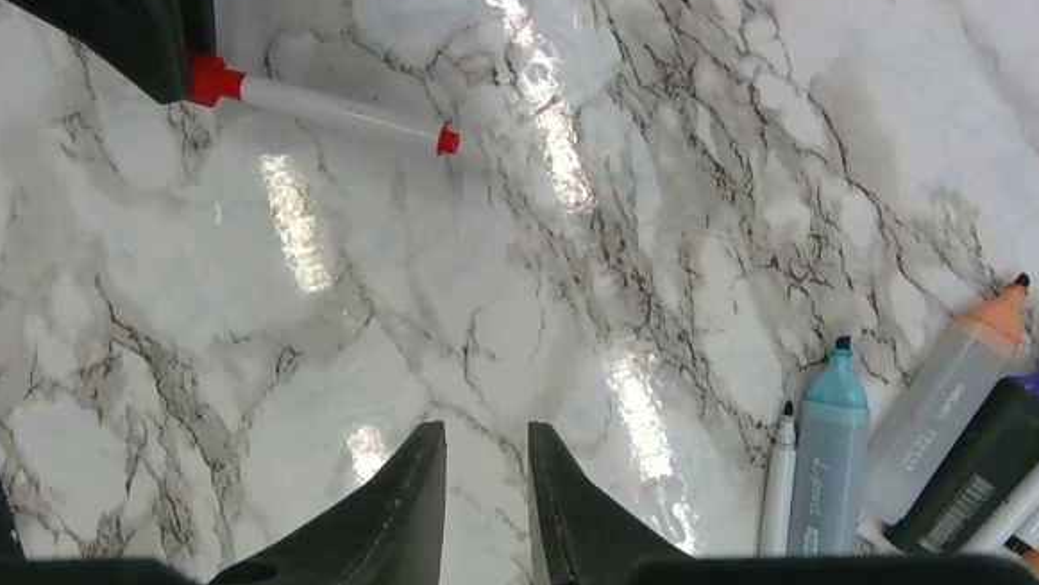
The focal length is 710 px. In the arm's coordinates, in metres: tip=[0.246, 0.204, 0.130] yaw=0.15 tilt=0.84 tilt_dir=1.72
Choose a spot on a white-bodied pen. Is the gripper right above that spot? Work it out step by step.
White-bodied pen: pixel (782, 464)
Going straight down, the gripper lands at: (500, 389)
Error right in the image ≈ 0.105 m
Error up in the image ≈ -0.028 m
Image right, in the arm's axes = (cos(yaw), sin(yaw)) = (cos(0.15), sin(0.15)) = (0.989, 0.149)
Image up, in the arm's axes = (-sin(yaw), cos(yaw)) = (-0.149, 0.989)
Move = error right × image right + error up × image up = 0.105 × (0.989, 0.149) + (-0.028) × (-0.149, 0.989) = (0.108, -0.012) m
Goal = tip + move = (0.246, 0.204) + (0.108, -0.012) = (0.354, 0.192) m
Length of the move = √(0.108² + (-0.012)²) = 0.109 m
Lined up (within 0.02 m)? 0.109 ≥ 0.02, so no
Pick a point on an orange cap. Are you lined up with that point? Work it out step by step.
Orange cap: pixel (1000, 312)
Going straight down, the gripper lands at: (500, 389)
Error right in the image ≈ 0.181 m
Error up in the image ≈ 0.027 m
Image right, in the arm's axes = (cos(yaw), sin(yaw)) = (cos(0.15), sin(0.15)) = (0.989, 0.149)
Image up, in the arm's axes = (-sin(yaw), cos(yaw)) = (-0.149, 0.989)
Move = error right × image right + error up × image up = 0.181 × (0.989, 0.149) + 0.027 × (-0.149, 0.989) = (0.175, 0.054) m
Goal = tip + move = (0.246, 0.204) + (0.175, 0.054) = (0.421, 0.258) m
Length of the move = √(0.175² + 0.054²) = 0.183 m
Lined up (within 0.02 m)? 0.183 ≥ 0.02, so no
